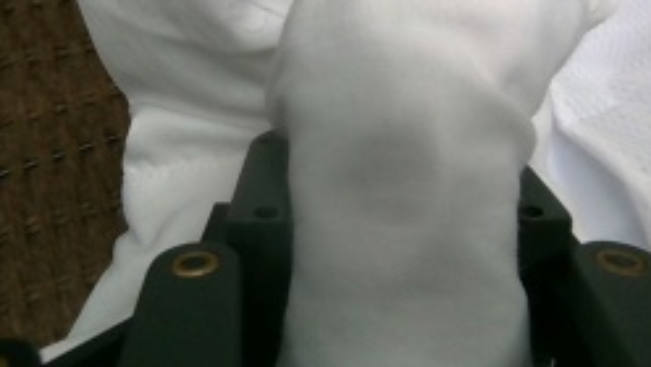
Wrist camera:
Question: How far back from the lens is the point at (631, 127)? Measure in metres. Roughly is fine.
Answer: 0.33 m

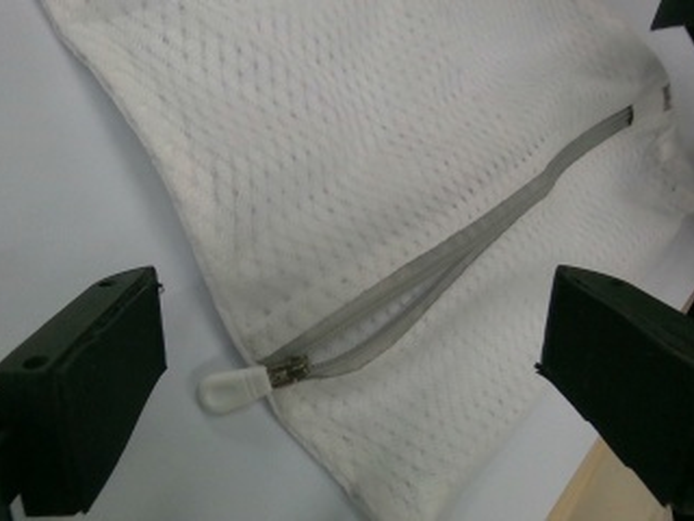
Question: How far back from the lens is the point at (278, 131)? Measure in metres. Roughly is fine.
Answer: 0.16 m

